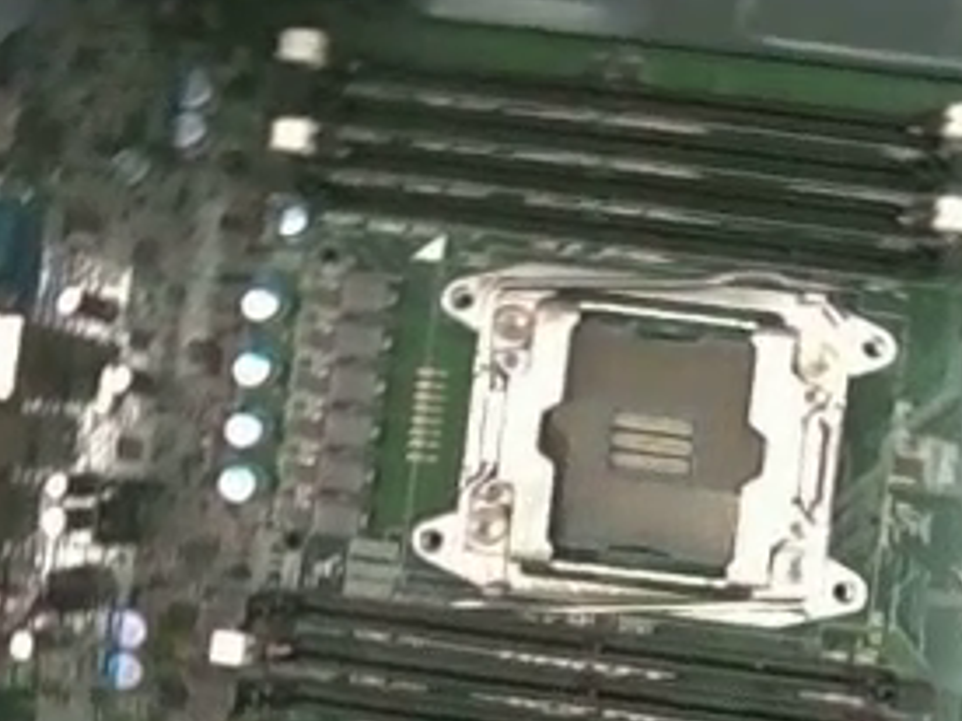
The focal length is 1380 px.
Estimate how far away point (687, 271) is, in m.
0.316
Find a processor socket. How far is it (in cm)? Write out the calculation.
Position in the image: (655, 428)
Edges: (468, 424), (833, 465)
Span in pixels = √((833 - 468)² + (465 - 424)²) = 367 px
Physical span ≈ 8.3 cm
Depth = focal length × physical span / span in pixels = 1380 × 8.3 / 367 = 31.2 cm
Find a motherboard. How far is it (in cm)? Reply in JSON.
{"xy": [529, 488], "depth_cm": 30.9}
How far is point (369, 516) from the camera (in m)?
0.316
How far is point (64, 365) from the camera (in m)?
0.321
